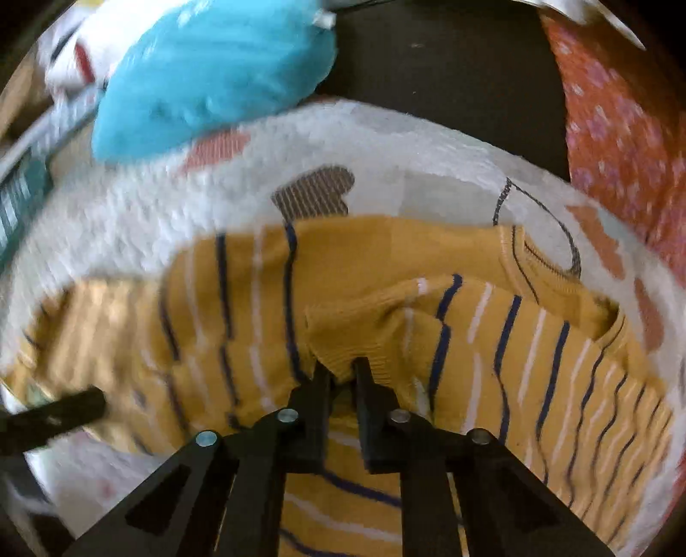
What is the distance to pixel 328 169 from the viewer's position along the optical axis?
0.725 ft

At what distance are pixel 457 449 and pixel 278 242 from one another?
135 mm

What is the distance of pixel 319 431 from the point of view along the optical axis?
0.07 m

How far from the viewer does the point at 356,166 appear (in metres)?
0.22

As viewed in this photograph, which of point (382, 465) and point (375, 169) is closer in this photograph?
point (382, 465)

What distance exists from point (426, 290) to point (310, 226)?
0.08 m

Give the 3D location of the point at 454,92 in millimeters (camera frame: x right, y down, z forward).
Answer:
(152, -266, 243)

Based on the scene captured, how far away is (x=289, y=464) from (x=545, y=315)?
0.16 metres

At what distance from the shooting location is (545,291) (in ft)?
0.47

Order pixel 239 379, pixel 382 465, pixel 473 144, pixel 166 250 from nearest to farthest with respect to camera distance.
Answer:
pixel 382 465 → pixel 239 379 → pixel 166 250 → pixel 473 144

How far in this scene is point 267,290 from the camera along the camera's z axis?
15.1 centimetres

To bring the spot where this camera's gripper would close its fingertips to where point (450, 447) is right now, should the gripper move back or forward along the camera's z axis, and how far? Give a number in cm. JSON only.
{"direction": "back", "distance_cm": 6.6}

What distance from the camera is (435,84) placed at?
247 mm

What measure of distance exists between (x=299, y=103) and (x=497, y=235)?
299 mm

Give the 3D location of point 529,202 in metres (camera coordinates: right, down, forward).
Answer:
(0.188, -0.092, 0.197)

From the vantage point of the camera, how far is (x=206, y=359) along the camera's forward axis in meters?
0.14

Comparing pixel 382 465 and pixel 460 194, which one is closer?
pixel 382 465

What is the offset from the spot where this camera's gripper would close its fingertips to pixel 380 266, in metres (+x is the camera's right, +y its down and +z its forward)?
(0.025, -0.054, 0.029)

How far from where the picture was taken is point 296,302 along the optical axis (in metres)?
0.15

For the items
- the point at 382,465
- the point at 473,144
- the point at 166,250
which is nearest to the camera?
the point at 382,465

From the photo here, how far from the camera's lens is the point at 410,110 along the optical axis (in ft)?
0.96

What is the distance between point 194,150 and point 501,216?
1.133ft

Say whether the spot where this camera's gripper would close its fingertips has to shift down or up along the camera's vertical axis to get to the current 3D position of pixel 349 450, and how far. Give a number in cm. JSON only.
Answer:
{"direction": "down", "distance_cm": 3.6}

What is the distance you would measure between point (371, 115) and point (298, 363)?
0.990 feet

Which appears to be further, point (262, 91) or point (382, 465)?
point (262, 91)

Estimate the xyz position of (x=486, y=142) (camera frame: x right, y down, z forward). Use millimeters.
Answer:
(190, -196, 256)

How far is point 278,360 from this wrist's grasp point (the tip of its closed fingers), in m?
0.03
